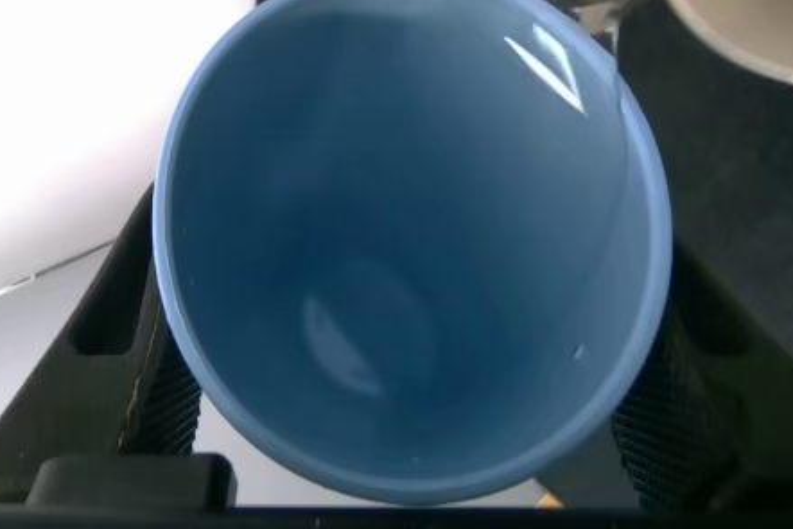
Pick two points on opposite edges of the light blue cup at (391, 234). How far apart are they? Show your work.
Physical size ≈ 6.7 cm
Opposite edges: (155, 234), (671, 234)
Size in the image = 671 - 155 = 516 px
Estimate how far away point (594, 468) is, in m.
0.357
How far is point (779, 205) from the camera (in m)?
0.218
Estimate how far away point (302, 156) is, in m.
0.111
